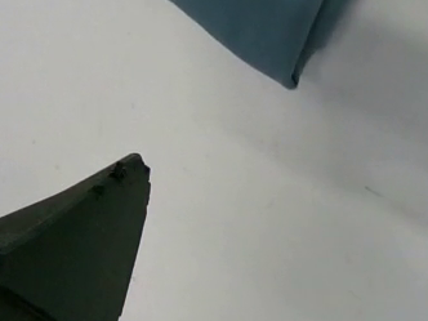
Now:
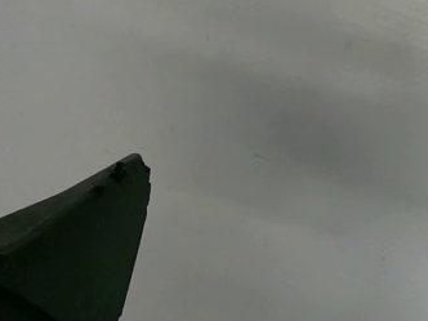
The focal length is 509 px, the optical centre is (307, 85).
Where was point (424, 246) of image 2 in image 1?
out of view
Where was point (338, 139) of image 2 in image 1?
out of view
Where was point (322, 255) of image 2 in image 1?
out of view
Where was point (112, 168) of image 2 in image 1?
on the gripper
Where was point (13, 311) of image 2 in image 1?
on the gripper
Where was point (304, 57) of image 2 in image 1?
out of view
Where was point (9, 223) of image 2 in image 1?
on the gripper
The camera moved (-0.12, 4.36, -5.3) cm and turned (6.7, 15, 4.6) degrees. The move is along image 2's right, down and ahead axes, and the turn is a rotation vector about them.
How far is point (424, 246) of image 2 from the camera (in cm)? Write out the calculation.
In image 1: out of view, so can't triangulate
Depth by eye: about 30.0 cm
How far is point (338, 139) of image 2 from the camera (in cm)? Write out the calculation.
In image 1: out of view, so can't triangulate
Depth by eye: about 30.7 cm
